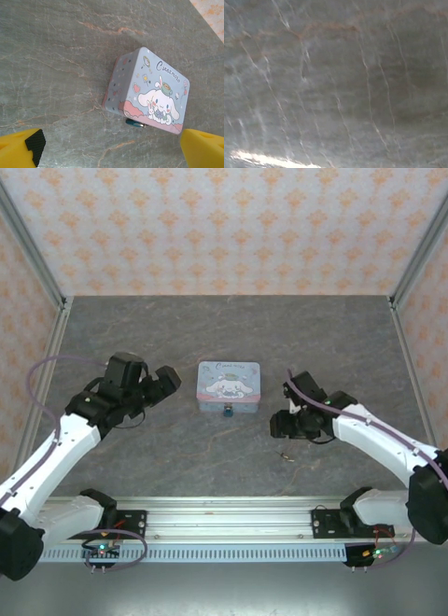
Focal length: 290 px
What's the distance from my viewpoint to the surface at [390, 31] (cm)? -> 14.4 centimeters.
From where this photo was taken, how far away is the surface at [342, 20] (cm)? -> 14.9 centimeters.
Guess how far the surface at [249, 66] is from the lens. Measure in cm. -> 16.3 centimeters.
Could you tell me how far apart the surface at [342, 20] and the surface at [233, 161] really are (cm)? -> 10.7 centimeters.
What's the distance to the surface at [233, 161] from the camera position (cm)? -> 17.2 centimeters.
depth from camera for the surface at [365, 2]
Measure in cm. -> 14.6 centimeters.
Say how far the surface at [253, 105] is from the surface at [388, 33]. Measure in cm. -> 8.5 centimeters.
